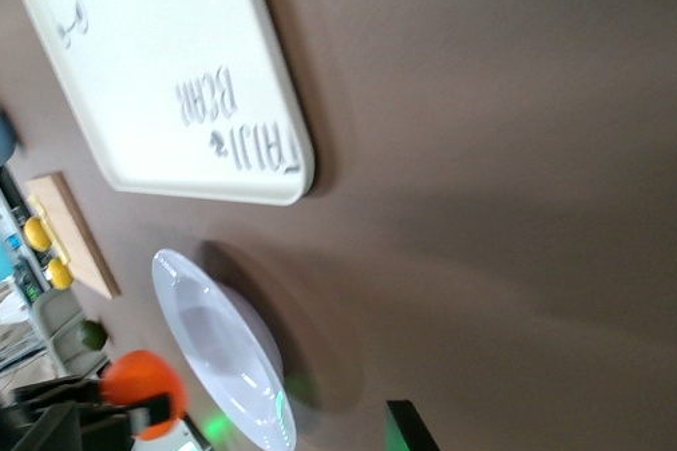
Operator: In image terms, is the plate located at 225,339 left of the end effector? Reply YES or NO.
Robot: YES
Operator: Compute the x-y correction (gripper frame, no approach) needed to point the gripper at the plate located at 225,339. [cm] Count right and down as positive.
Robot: (-2.9, 10.0)
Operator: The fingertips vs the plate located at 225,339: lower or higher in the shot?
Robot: lower
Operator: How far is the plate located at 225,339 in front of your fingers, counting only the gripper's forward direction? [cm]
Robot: 34.6
